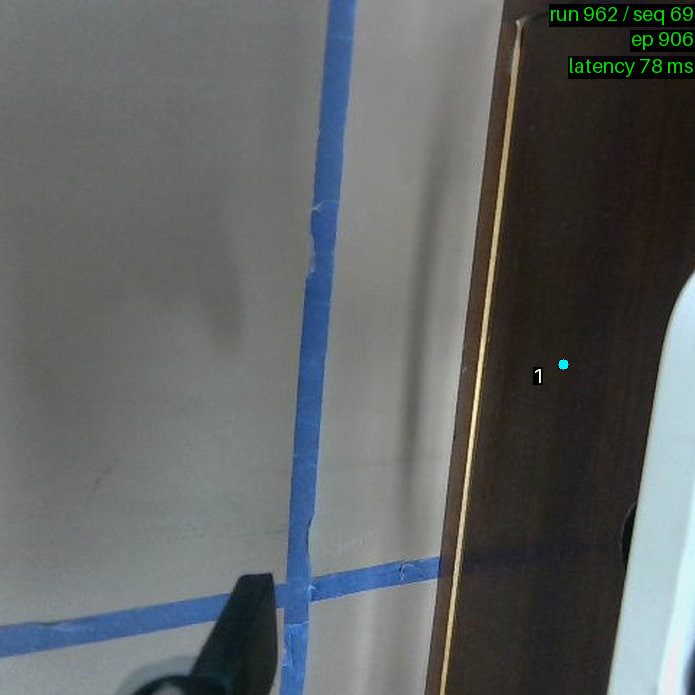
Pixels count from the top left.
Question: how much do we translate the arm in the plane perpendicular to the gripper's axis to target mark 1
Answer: For a straight-on approach to mark 1, shift the end effector 3.9 cm right and 4.5 cm up.

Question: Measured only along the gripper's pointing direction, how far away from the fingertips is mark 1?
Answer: In the gripper's forward direction, the gap from the tips to mark 1 measures 6.8 cm.

